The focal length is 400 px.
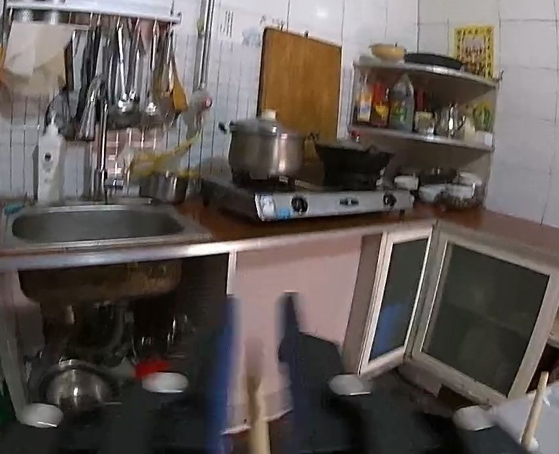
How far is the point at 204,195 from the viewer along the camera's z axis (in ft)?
4.44

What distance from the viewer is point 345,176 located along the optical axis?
4.789 feet

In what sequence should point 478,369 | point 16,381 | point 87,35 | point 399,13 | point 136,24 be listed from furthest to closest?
point 399,13, point 478,369, point 136,24, point 87,35, point 16,381

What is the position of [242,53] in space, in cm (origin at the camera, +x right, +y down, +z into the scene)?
(-14.2, -68.3, 149.2)

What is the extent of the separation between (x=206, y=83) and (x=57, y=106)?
55.5cm

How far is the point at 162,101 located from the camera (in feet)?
4.21

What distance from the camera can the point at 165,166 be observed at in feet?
4.54

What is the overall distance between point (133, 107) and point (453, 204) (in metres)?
1.42

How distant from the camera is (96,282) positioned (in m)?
0.88

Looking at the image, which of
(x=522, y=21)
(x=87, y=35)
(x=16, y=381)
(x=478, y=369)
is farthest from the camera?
(x=522, y=21)

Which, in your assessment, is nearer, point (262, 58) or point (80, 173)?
point (80, 173)

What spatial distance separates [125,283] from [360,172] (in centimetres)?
91.1

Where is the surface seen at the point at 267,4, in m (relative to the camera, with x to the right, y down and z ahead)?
(-0.039, -0.917, 1.497)

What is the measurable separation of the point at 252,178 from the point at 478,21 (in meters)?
1.57

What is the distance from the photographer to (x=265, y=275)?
113.3 centimetres

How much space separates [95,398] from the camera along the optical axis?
1006 millimetres

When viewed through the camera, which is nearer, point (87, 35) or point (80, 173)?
point (87, 35)

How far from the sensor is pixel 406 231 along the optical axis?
1423 mm

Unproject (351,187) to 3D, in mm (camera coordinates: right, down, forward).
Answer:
(258, -140, 1430)

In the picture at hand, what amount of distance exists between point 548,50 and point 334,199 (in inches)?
54.32

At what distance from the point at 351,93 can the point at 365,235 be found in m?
0.84

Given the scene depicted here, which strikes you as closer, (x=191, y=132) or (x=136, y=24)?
(x=136, y=24)

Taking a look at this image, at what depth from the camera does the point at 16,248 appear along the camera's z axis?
72.2 cm
